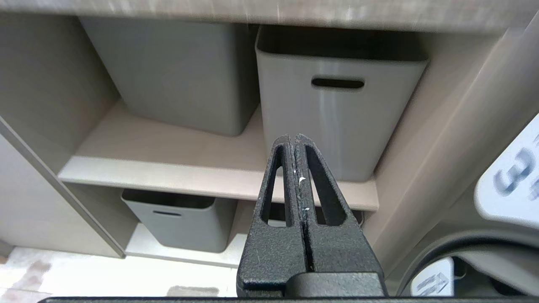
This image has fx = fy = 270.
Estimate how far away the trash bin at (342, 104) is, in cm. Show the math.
Physical size: about 23.3 cm
Edges: (261, 100), (404, 107)
Apparent size = sqrt((404 - 261)^2 + (107 - 100)^2) = 143 px
Depth = focal length * physical size / apparent size = 270 * 23.3 / 143 = 44.0 cm
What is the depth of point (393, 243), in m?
0.572
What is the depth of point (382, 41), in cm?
57.7
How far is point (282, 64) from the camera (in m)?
0.400
